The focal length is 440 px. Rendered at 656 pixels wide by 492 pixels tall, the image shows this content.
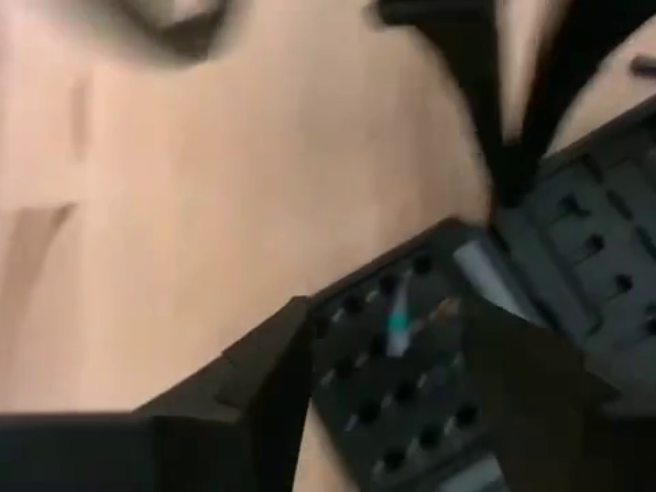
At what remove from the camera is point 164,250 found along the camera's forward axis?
0.647 ft

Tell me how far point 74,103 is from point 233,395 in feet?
0.685

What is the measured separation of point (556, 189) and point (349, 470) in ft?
0.431

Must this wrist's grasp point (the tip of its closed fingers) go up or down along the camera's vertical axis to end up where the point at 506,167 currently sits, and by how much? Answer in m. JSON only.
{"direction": "up", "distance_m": 0.044}

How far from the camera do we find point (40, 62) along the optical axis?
0.222 metres

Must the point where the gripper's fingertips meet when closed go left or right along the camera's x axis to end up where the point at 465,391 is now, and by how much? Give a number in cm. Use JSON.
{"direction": "right", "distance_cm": 3.4}

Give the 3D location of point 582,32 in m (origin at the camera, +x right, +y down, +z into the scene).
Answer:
(0.062, -0.052, 0.105)

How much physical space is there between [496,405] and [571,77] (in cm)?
8.7

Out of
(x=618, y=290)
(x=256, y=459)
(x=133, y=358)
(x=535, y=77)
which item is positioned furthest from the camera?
(x=133, y=358)

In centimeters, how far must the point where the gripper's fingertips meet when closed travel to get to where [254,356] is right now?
4.5

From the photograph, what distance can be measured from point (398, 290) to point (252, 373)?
108 millimetres

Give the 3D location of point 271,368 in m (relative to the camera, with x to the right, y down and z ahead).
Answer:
(-0.009, 0.019, 0.068)

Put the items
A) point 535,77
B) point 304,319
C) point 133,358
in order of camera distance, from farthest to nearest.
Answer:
point 133,358, point 535,77, point 304,319

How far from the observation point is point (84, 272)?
0.657 feet

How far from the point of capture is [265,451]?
0.065 meters

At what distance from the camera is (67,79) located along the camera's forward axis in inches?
8.61

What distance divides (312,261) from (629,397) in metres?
0.139

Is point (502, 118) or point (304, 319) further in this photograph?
point (502, 118)

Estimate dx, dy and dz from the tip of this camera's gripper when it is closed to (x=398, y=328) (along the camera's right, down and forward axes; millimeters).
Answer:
(11, 12, 56)

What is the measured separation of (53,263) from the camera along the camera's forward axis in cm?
20.3

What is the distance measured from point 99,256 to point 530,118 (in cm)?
18.2

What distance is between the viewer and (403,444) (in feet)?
0.514

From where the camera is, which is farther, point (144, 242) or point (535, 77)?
point (144, 242)

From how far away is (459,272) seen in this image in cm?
16.5

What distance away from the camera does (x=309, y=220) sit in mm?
192

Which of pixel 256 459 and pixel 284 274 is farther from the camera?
pixel 284 274

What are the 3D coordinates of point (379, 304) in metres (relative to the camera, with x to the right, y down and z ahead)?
(0.020, 0.022, 0.168)
